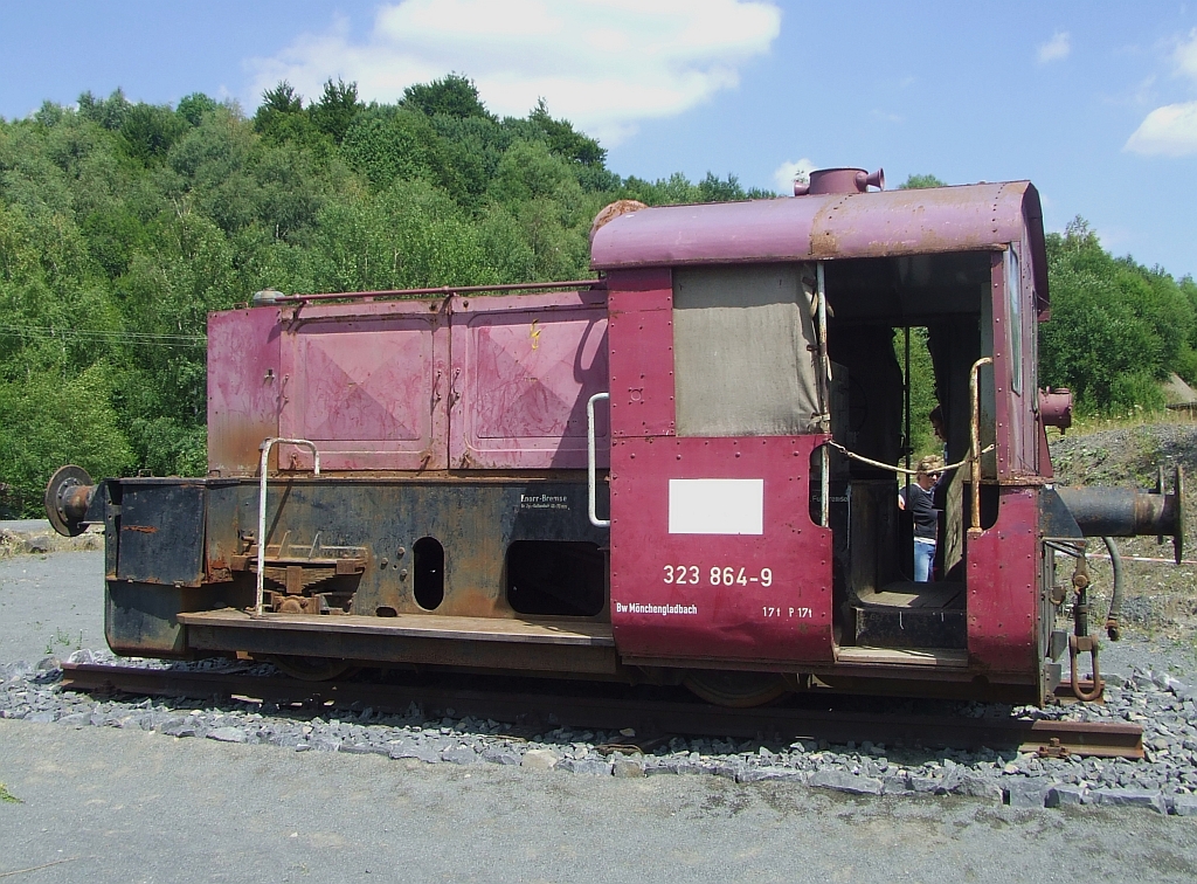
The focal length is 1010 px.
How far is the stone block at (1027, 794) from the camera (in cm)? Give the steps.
Edges: (1005, 792), (1048, 792)
True size: about 21.0 cm
Size in the image = 1048 - 1005 = 43 px
Depth = focal length * true size / size in the image = 1010 * 21.0 / 43 = 493.3 cm
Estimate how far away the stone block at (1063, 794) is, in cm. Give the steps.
Edges: (1046, 796), (1083, 794)
True size: about 18.0 cm
Size in the image = sqrt((1083 - 1046)^2 + (796 - 794)^2) = 37 px
Depth = focal length * true size / size in the image = 1010 * 18.0 / 37 = 491.4 cm
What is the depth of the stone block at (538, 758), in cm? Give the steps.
Edges: (521, 759), (558, 759)
True size: about 20.8 cm
Size in the image = 558 - 521 = 37 px
Depth = focal length * true size / size in the image = 1010 * 20.8 / 37 = 567.8 cm
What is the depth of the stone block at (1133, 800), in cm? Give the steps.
Edges: (1090, 792), (1165, 803)
True size: about 36.7 cm
Size in the image = sqrt((1165 - 1090)^2 + (803 - 792)^2) = 76 px
Depth = focal length * true size / size in the image = 1010 * 36.7 / 76 = 487.7 cm
